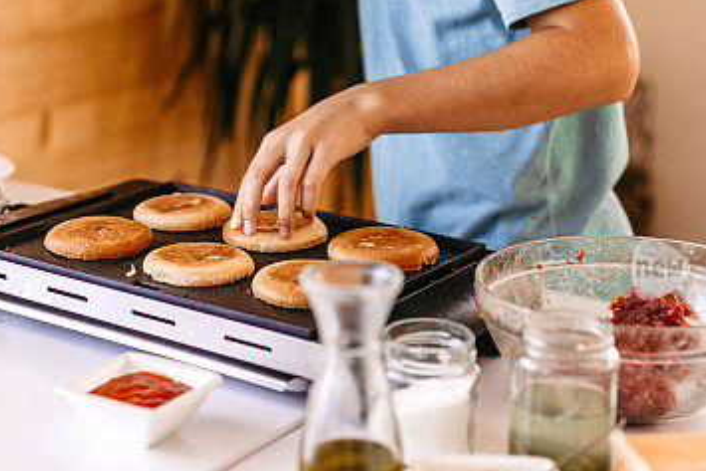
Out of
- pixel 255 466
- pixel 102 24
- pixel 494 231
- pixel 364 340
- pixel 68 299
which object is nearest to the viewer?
pixel 364 340

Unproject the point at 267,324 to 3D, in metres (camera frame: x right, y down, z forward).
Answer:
(-0.08, 0.08, 1.20)

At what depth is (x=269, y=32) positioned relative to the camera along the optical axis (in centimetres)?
336

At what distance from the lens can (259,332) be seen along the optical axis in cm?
120

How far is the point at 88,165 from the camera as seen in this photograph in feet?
11.1

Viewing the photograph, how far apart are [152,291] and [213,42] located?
7.54 feet

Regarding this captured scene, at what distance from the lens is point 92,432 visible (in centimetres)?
116

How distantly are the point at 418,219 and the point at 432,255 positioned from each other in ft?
1.56

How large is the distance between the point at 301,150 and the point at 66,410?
0.34m

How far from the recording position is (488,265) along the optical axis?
51.9 inches

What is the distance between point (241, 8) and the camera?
334 cm

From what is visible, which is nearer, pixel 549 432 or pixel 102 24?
pixel 549 432

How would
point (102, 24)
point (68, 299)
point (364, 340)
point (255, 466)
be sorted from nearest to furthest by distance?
point (364, 340)
point (255, 466)
point (68, 299)
point (102, 24)

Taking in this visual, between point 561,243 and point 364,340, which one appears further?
point 561,243

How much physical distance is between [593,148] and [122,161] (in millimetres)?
1918

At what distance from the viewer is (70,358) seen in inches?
52.6

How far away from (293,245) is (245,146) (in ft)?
7.33

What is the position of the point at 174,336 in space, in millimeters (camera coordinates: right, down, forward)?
(-175, 99, 1267)

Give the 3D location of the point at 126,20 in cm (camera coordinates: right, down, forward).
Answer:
(-59, -56, 341)

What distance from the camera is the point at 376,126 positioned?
4.47 ft

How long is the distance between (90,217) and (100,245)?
4.3 inches

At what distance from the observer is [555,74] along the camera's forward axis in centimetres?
143

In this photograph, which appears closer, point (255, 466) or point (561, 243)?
point (255, 466)
